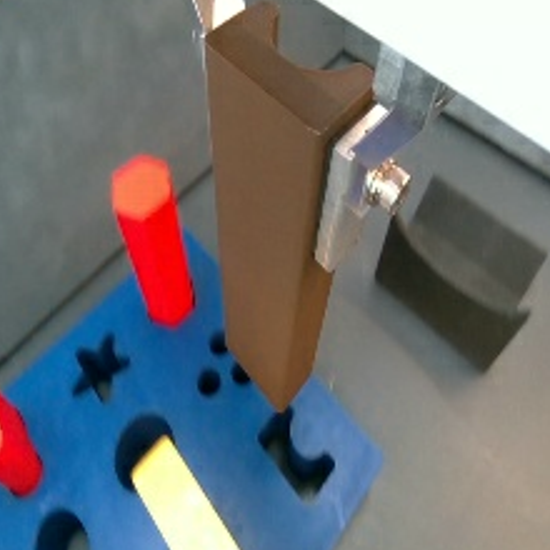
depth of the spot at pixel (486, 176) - 47.6 cm.
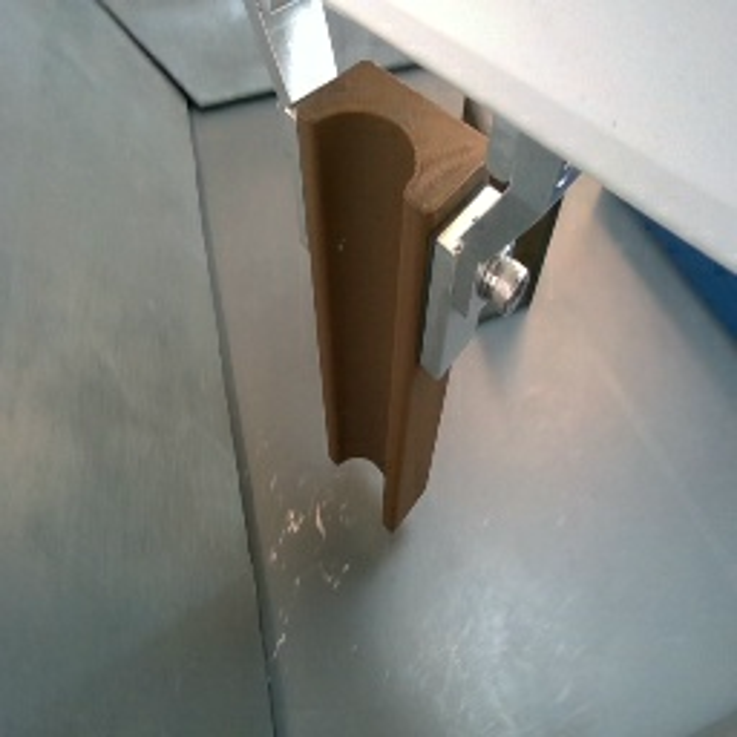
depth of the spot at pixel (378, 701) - 21.7 cm.
